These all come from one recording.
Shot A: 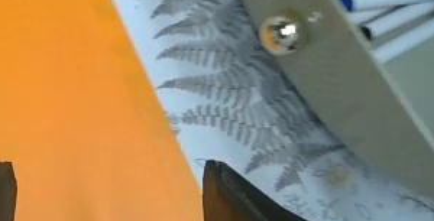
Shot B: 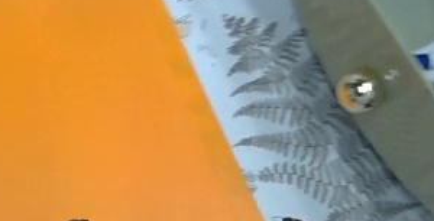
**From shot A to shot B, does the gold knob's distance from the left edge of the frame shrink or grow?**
grow

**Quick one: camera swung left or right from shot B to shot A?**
right

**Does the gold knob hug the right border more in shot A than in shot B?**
no

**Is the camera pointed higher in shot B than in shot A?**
yes

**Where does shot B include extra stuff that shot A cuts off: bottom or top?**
top

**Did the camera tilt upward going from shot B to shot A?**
no

